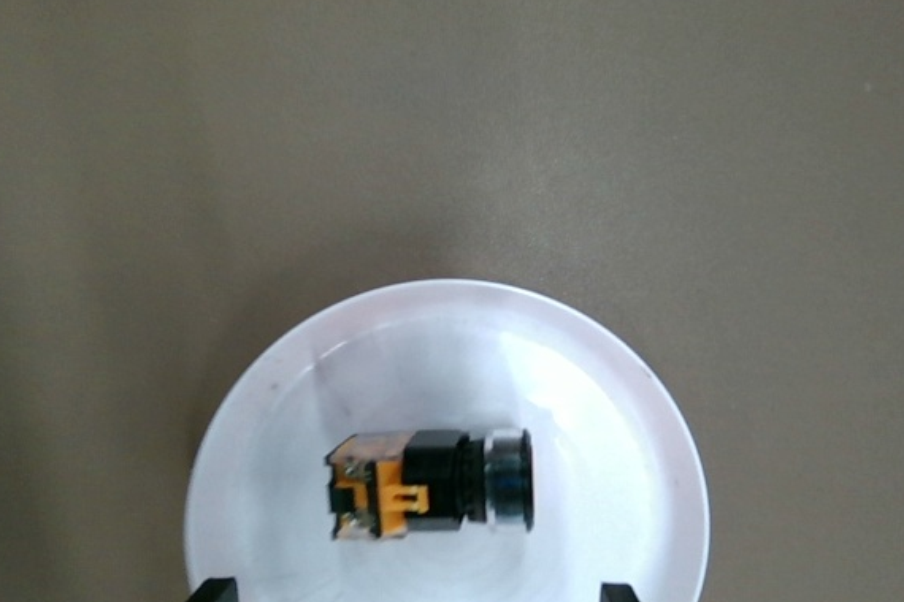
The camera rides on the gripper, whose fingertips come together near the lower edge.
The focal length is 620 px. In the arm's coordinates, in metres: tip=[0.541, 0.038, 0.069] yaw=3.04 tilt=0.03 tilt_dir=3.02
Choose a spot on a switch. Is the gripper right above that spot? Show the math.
Switch: pixel (432, 483)
Where the gripper would land: (428, 542)
Offset right in the picture: about 0.002 m
Offset up in the picture: about 0.022 m
Picture right, in the arm's axes = (cos(yaw), sin(yaw)) = (cos(3.04), sin(3.04)) = (-0.995, 0.101)
Picture up, in the arm's axes = (-sin(yaw), cos(yaw)) = (-0.101, -0.995)
Move = offset right * picture right + offset up * picture up = 0.002 * (-0.995, 0.101) + 0.022 * (-0.101, -0.995) = (-0.004, -0.022) m
Target = tip + move = (0.541, 0.038) + (-0.004, -0.022) = (0.537, 0.016) m
Length of the move = sqrt((-0.004)^2 + (-0.022)^2) = 0.022 m
Lined up (within 0.02 m)? 0.022 >= 0.02, so no
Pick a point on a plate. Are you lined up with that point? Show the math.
Plate: pixel (620, 404)
Where the gripper would land: (428, 542)
Offset right in the picture: about 0.070 m
Offset up in the picture: about 0.041 m
Picture right, in the arm's axes = (cos(yaw), sin(yaw)) = (cos(3.04), sin(3.04)) = (-0.995, 0.101)
Picture up, in the arm's axes = (-sin(yaw), cos(yaw)) = (-0.101, -0.995)
Move = offset right * picture right + offset up * picture up = 0.070 * (-0.995, 0.101) + 0.041 * (-0.101, -0.995) = (-0.074, -0.034) m
Target = tip + move = (0.541, 0.038) + (-0.074, -0.034) = (0.467, 0.004) m
Length of the move = sqrt((-0.074)^2 + (-0.034)^2) = 0.081 m
Lined up (within 0.02 m)? 0.081 >= 0.02, so no
